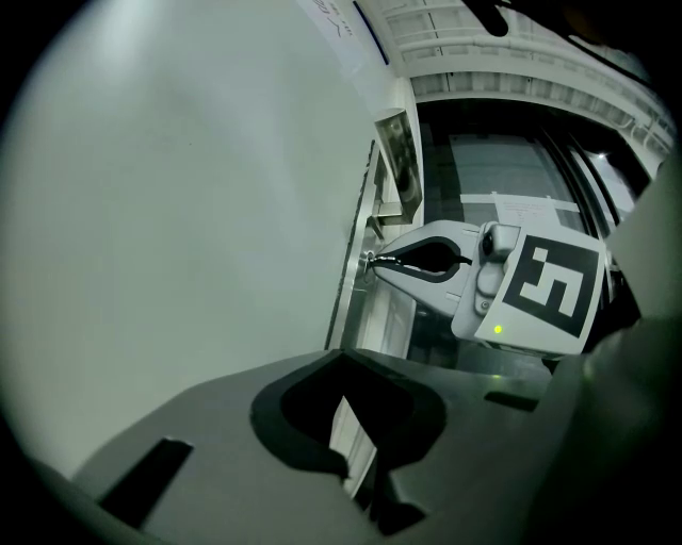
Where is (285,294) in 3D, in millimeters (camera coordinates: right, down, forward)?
(-44, 17, 121)

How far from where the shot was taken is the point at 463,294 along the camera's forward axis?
0.114 m

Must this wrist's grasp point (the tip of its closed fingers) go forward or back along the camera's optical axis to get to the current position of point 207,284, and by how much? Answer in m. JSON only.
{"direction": "back", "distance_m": 0.044}

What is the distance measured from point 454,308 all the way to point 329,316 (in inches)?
4.54

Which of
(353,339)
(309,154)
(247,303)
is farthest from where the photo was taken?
(353,339)

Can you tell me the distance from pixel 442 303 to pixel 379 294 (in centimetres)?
10.3

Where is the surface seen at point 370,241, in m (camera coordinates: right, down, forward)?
(0.035, -0.038, 0.193)

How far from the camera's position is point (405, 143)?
0.326 feet

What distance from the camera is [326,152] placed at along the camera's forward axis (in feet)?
0.461

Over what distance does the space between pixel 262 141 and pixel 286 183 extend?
0.032m

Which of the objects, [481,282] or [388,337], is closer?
[481,282]

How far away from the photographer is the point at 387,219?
0.198 m

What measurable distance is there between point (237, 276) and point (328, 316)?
9.8 cm

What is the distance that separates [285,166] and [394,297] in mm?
229

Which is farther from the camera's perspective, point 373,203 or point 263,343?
point 373,203

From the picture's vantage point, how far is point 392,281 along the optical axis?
166mm

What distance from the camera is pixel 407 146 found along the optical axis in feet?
0.335

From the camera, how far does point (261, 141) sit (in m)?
0.079

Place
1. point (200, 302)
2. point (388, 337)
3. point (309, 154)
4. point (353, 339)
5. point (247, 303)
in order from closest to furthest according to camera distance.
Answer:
1. point (200, 302)
2. point (247, 303)
3. point (309, 154)
4. point (353, 339)
5. point (388, 337)

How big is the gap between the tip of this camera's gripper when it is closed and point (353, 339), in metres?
0.075

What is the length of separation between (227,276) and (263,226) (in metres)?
0.037

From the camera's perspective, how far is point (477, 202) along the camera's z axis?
563 mm

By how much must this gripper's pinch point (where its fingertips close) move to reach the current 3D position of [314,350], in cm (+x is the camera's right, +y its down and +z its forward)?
(-3.3, 2.1, 3.2)

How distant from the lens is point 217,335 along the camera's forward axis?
7.0 cm

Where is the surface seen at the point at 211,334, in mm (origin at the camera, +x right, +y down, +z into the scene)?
(-67, 32, 67)

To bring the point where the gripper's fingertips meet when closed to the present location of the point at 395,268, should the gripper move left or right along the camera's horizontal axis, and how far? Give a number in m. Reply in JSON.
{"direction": "right", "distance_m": 0.050}

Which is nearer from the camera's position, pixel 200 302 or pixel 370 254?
pixel 200 302
